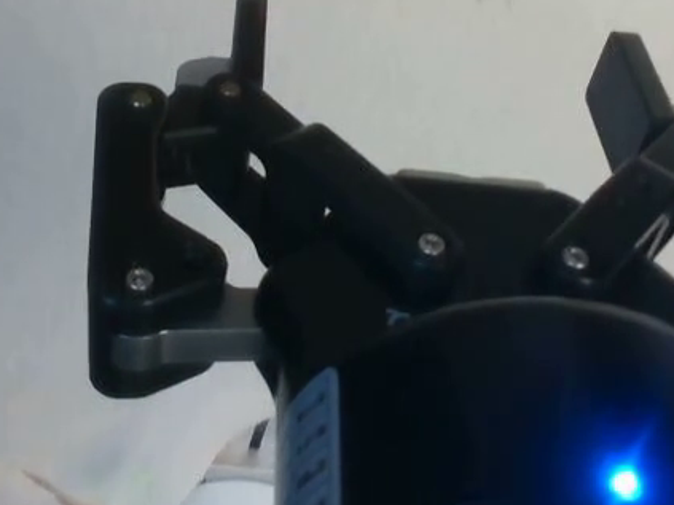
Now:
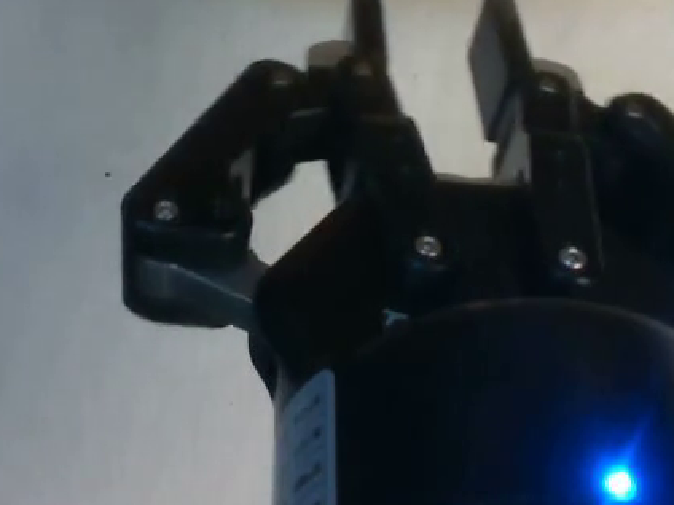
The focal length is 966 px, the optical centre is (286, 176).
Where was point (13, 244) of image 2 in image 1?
out of view
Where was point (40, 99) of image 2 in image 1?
out of view
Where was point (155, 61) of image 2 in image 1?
out of view
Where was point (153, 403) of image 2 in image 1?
[162, 48]
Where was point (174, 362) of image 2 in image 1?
[178, 9]
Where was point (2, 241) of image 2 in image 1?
out of view
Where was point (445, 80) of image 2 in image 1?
out of view
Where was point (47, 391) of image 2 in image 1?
[70, 34]
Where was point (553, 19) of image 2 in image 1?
out of view
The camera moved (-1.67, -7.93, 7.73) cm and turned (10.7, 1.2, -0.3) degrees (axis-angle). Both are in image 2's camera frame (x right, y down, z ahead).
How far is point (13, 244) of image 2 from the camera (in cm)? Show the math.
Match in image 1: out of view, so can't triangulate
Depth by eye: about 42.6 cm
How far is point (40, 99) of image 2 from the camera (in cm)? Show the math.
Match in image 1: out of view, so can't triangulate
Depth by eye: about 39.9 cm
